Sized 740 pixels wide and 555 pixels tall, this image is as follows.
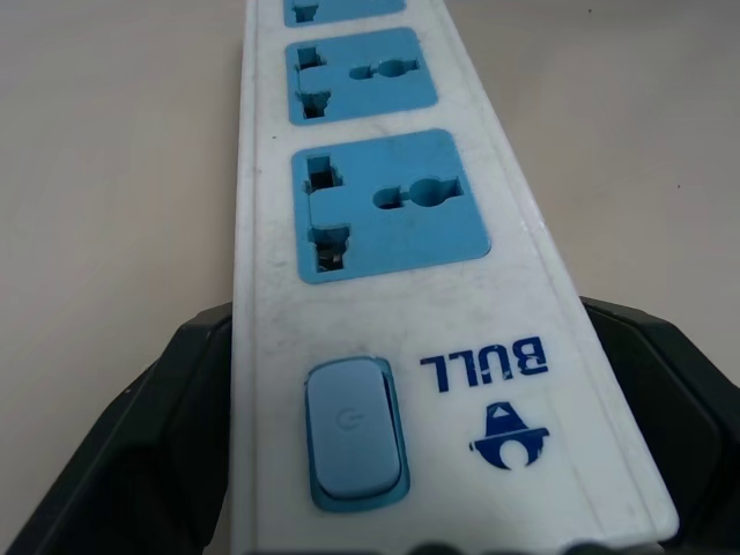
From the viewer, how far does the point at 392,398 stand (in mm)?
67

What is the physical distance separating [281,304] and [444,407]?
3.1cm

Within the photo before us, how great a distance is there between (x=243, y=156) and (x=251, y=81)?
0.026m

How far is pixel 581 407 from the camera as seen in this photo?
0.064 metres

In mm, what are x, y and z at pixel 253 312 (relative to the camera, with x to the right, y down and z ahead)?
(-19, 6, 75)

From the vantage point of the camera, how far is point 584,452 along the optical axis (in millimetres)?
61

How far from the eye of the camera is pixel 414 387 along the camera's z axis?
0.068 metres

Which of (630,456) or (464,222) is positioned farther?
(464,222)

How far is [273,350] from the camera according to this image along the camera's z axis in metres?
0.071

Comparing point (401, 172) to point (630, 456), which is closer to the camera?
point (630, 456)

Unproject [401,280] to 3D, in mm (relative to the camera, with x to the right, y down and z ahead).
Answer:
(5, 0, 77)

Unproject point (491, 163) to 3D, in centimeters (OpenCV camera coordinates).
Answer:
(2.4, -2.3, 9.0)

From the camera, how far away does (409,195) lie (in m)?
0.087

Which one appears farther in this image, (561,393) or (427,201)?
(427,201)

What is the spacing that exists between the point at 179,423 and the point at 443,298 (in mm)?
43

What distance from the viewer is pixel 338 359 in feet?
0.230

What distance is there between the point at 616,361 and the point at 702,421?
0.055 ft

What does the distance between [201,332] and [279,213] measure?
0.027 metres

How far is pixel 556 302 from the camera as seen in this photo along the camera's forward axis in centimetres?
7.3

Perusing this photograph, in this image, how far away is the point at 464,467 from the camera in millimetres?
62

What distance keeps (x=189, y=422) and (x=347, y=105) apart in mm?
73
